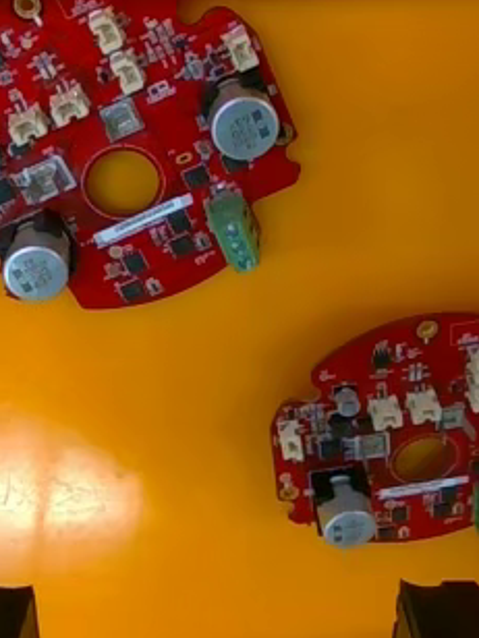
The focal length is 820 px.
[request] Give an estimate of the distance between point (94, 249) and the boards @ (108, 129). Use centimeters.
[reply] I get 3.5 cm.
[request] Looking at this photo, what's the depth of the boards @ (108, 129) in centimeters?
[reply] Somewhere near 19.6 cm.
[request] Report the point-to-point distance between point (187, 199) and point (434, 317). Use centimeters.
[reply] Roughly 7.6 cm in a straight line.
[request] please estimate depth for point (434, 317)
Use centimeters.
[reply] Maybe 22.9 cm.
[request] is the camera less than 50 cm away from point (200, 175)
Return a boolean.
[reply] true
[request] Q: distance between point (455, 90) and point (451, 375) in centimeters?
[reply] Close to 8.1 cm.
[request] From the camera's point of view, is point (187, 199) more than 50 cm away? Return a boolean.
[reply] false
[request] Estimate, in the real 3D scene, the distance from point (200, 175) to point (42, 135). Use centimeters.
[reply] Close to 4.1 cm.
